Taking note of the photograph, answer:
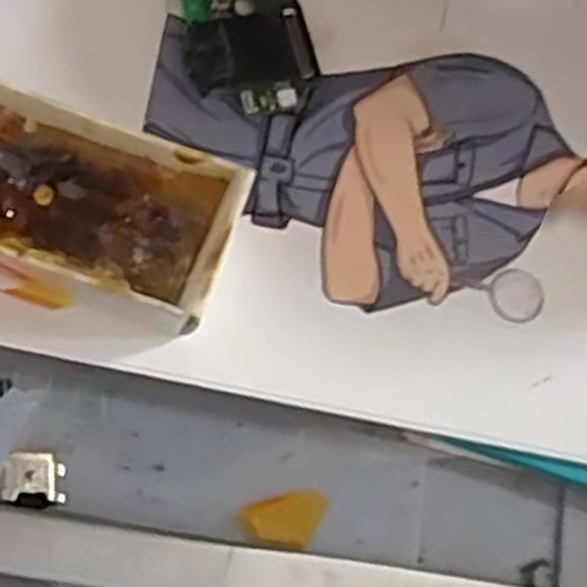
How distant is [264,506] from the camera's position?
0.13 m

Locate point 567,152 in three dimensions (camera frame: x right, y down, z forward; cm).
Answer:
(4.0, -2.1, 13.8)

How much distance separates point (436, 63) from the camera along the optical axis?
0.448 feet

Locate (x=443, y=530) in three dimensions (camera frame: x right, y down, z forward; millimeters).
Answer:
(21, 34, 132)

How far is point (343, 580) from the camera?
0.404ft

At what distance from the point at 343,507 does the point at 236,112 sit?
0.194 ft

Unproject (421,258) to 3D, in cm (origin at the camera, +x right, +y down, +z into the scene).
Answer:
(1.8, -0.5, 13.0)

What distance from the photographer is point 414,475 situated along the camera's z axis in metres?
0.13

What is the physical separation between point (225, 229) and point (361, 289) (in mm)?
28

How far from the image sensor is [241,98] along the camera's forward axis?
12.8 cm

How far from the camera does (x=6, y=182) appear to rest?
0.11 meters

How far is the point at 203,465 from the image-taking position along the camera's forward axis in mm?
127

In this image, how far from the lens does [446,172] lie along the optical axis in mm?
134

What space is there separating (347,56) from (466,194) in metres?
0.03

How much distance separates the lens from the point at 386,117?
0.13 m

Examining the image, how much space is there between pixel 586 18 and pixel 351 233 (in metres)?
0.05
